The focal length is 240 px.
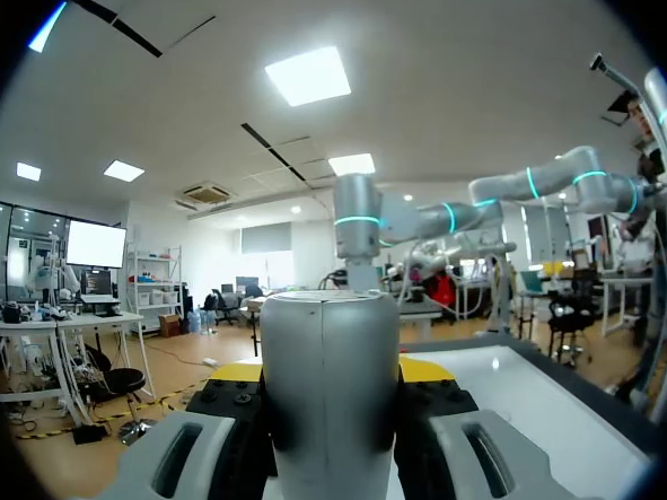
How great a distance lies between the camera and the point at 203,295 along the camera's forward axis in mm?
4851

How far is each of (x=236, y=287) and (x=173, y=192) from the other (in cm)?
262.7

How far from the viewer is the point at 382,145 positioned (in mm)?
2822

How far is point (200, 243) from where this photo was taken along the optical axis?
495.3cm

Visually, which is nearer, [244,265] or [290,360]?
[290,360]

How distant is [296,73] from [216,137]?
1.31 meters

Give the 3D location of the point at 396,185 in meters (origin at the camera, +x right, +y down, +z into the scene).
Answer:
(1.104, -1.134, 3.992)

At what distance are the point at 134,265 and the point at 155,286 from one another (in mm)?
729

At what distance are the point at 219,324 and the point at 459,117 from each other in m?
5.74

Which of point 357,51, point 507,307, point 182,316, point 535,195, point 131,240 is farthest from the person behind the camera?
point 182,316

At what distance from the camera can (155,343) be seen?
9.148ft

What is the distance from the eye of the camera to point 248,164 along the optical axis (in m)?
3.05

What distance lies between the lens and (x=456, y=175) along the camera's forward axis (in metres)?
3.60

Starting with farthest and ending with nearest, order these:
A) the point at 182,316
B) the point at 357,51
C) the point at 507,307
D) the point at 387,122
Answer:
the point at 182,316 > the point at 387,122 > the point at 507,307 > the point at 357,51

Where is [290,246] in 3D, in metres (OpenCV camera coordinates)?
(-0.939, -0.075, 5.189)

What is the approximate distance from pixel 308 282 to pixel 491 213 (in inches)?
180.03

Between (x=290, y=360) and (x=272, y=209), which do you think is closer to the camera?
(x=290, y=360)

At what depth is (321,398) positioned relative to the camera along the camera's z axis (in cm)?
6.6

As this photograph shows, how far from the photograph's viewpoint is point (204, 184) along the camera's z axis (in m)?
3.44

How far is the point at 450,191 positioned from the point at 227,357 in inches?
184.84

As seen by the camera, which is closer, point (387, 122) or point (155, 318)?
point (387, 122)

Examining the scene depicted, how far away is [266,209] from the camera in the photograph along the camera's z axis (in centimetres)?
474.4

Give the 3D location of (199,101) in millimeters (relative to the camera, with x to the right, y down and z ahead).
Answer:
(-1243, -1389, 1636)
